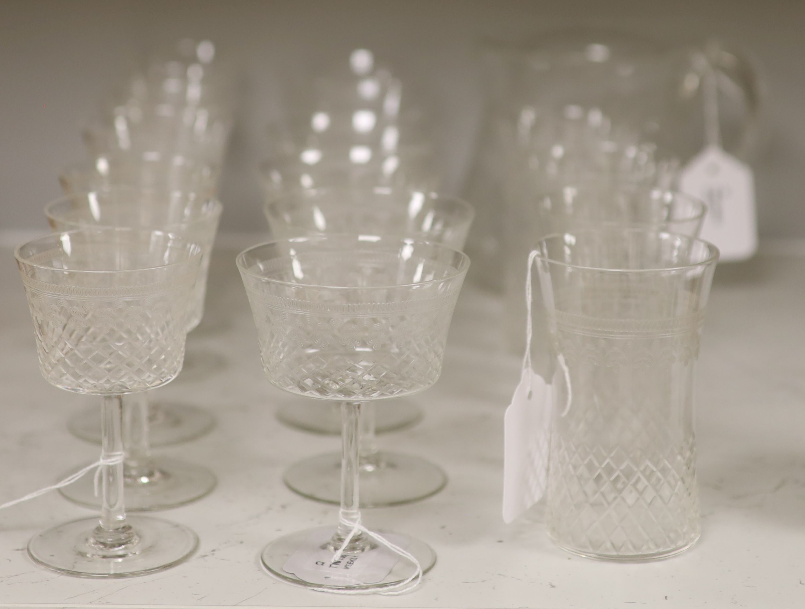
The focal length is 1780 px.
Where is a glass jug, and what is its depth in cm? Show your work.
Position in the image: (608, 92)
Edges: (475, 154), (748, 60)
Apparent size = sqrt((748 - 475)^2 + (154 - 60)^2) = 289 px
Real size: about 15.9 cm
Depth = focal length * real size / apparent size = 1780 * 15.9 / 289 = 97.9 cm
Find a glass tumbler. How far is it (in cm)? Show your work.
Position in the image: (623, 388)
Edges: (623, 557), (625, 229)
Apparent size = sqrt((625 - 623)^2 + (557 - 229)^2) = 328 px
Real size: about 12.2 cm
Depth = focal length * real size / apparent size = 1780 * 12.2 / 328 = 66.2 cm
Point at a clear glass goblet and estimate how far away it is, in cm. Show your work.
Position in the image: (350, 351)
Edges: (343, 587), (355, 235)
Apparent size = sqrt((355 - 343)^2 + (587 - 235)^2) = 352 px
Real size: about 12.3 cm
Depth = focal length * real size / apparent size = 1780 * 12.3 / 352 = 62.2 cm
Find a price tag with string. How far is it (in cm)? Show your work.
Position in the image: (525, 432)
Edges: (510, 521), (534, 251)
Apparent size = sqrt((534 - 510)^2 + (521 - 251)^2) = 271 px
Real size: about 10.2 cm
Depth = focal length * real size / apparent size = 1780 * 10.2 / 271 = 67.0 cm
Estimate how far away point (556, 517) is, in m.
0.672
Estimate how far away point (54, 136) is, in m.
1.067
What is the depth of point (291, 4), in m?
1.045
